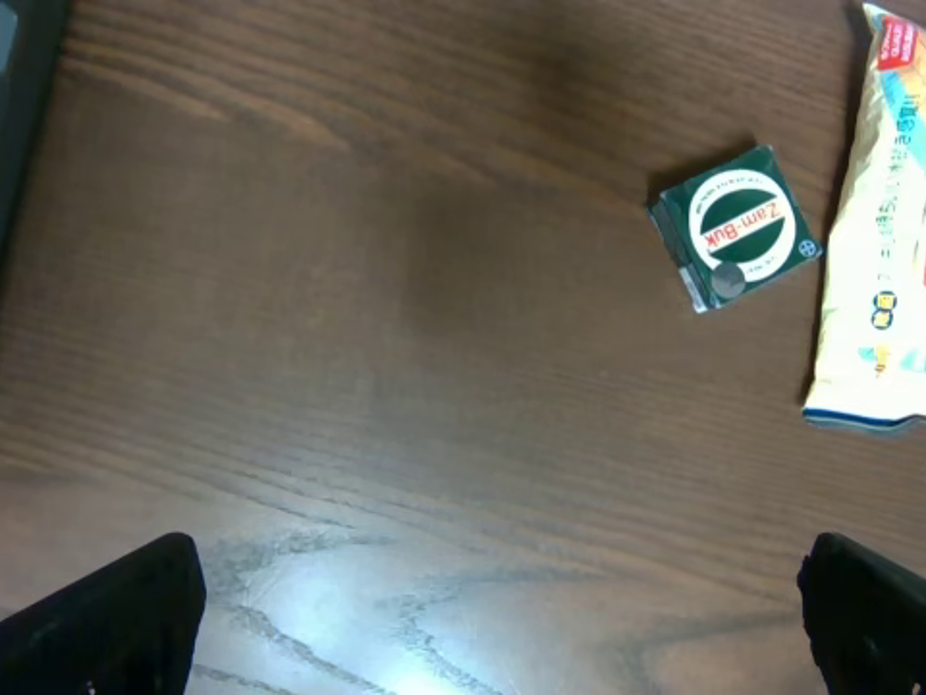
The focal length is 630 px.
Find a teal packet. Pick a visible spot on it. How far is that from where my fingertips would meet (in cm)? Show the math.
Where the fingertips would meet: at (490, 571), depth ≈ 9.5 cm
Teal packet: at (730, 221), depth ≈ 30.4 cm
Forward = object depth - fingertip depth = 30.4 - 9.5 = 20.9 cm
Right of the fingertips ≈ 11.5 cm
Down from the fingertips ≈ -9.6 cm
Distance = √(forward² + right² + down²) = √(20.9² + 11.5² + (-9.6)²) = 25.7 cm
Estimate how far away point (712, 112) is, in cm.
33.4
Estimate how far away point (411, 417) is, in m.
0.304
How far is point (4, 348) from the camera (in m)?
0.282
